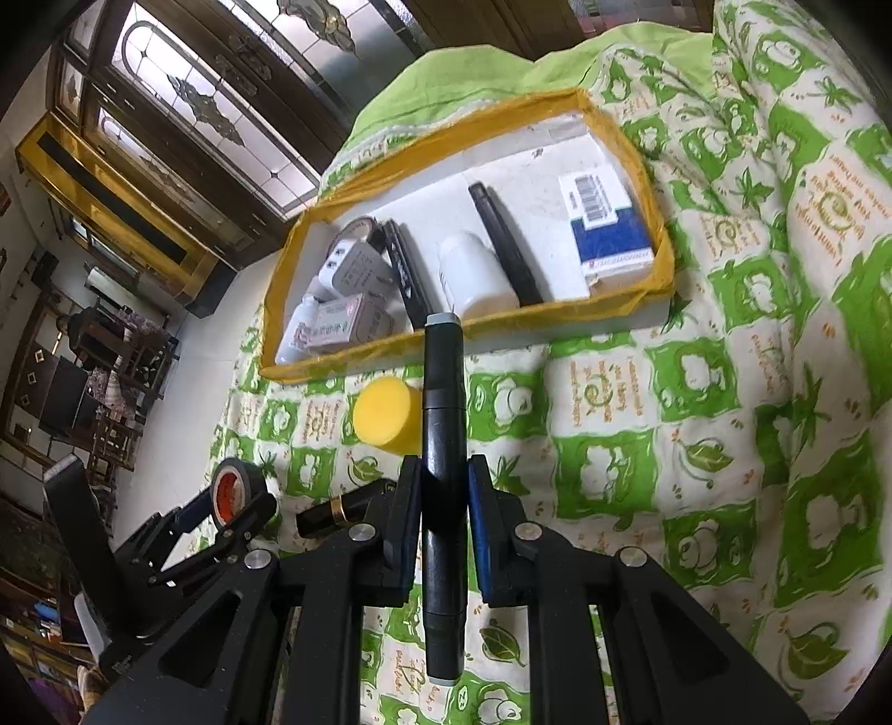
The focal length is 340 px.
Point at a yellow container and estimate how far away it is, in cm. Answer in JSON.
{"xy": [388, 406], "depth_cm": 17.8}
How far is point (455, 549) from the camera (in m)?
0.10
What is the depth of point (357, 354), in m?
0.20
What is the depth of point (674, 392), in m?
0.13
